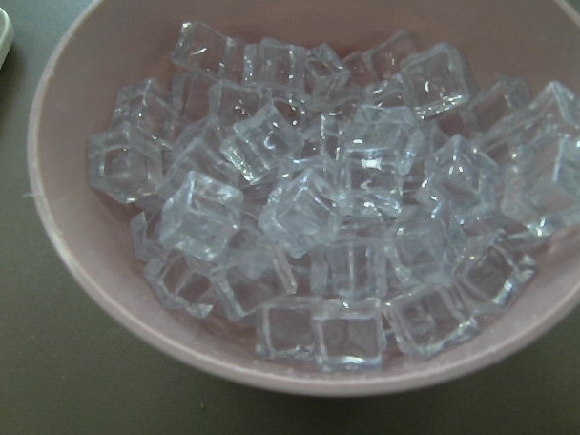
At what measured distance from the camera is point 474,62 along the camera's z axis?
0.201 meters

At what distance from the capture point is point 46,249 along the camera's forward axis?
0.777ft

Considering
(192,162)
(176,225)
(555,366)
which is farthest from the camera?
(555,366)

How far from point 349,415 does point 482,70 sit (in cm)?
16.5

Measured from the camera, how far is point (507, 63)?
7.50 inches

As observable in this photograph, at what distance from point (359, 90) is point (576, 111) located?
0.298 feet

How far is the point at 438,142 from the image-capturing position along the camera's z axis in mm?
185

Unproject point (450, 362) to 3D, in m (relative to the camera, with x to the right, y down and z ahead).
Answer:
(0.042, 0.038, 0.113)

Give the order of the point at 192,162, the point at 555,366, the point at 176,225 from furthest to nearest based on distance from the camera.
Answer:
the point at 555,366 → the point at 192,162 → the point at 176,225

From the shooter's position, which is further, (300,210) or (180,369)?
(180,369)

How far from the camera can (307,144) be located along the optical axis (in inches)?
7.58

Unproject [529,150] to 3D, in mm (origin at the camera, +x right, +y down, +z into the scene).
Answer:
(88, -25, 161)

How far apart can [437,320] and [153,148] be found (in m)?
0.130

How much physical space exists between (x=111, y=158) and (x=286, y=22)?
0.109 meters

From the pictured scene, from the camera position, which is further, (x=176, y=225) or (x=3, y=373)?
(x=3, y=373)

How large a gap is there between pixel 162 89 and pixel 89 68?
1.34 inches

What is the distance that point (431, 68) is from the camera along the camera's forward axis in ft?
0.647

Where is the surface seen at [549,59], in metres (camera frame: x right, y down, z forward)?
(0.103, -0.063, 0.175)

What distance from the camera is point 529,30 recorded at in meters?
0.178

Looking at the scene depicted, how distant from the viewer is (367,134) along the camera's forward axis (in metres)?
0.185

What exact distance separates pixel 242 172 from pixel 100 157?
2.16 inches

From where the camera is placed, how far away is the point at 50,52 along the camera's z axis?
30.3 cm

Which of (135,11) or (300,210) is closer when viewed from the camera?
(300,210)
